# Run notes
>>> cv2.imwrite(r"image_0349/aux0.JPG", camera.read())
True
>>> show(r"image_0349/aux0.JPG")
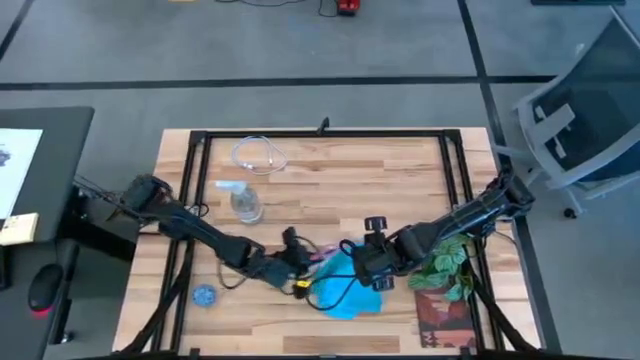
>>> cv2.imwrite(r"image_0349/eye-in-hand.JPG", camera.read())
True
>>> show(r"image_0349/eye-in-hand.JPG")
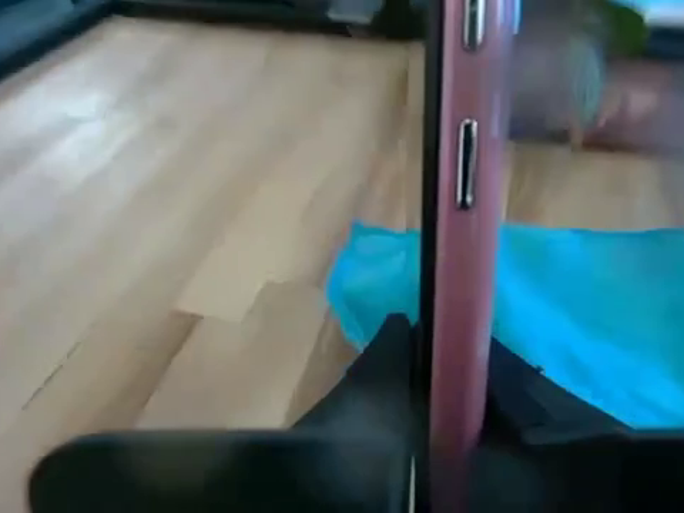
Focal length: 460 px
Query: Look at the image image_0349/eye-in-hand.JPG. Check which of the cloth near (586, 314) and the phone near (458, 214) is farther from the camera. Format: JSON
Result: {"value": "cloth"}
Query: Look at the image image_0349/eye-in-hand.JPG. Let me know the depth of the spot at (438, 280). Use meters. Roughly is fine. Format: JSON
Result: {"value_m": 0.06}
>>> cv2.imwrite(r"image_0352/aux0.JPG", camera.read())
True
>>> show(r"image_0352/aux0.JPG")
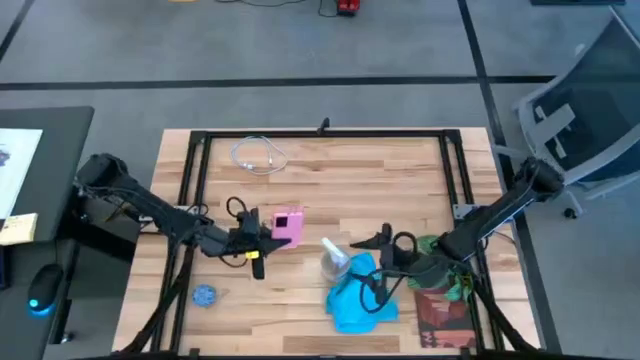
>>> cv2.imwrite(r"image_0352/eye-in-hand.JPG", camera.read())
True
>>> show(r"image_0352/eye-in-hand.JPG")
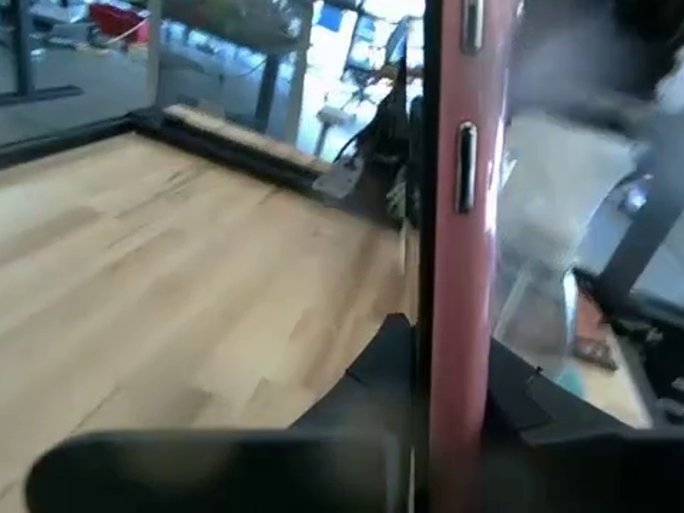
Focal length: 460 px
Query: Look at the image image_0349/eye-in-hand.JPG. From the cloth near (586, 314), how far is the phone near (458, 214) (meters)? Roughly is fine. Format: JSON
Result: {"value_m": 0.20}
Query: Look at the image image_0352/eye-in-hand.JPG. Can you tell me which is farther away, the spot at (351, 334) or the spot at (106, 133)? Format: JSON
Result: {"value": "spot at (106, 133)"}
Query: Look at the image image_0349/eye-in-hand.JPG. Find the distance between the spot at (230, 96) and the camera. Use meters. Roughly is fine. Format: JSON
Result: {"value_m": 0.45}
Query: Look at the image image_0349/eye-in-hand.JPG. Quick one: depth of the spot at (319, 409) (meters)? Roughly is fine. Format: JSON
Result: {"value_m": 0.06}
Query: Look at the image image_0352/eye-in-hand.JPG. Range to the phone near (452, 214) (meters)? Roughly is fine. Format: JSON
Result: {"value_m": 0.06}
